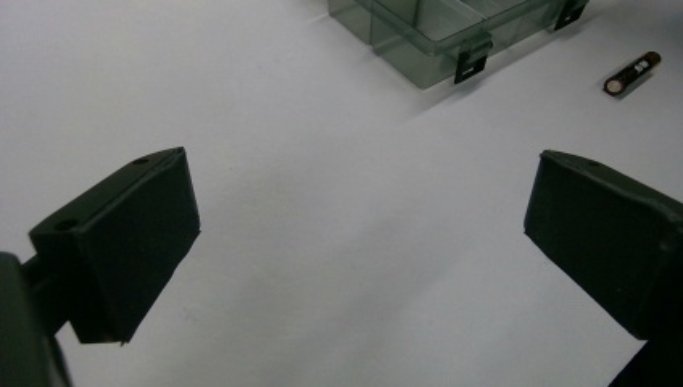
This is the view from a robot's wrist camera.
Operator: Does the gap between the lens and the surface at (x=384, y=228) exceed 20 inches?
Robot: no
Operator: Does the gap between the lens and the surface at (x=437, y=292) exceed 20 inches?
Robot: no
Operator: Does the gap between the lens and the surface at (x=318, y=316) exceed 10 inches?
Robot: no
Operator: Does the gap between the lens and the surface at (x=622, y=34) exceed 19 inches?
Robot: no
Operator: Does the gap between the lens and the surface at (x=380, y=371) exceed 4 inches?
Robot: yes
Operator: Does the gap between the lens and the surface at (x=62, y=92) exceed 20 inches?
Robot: no
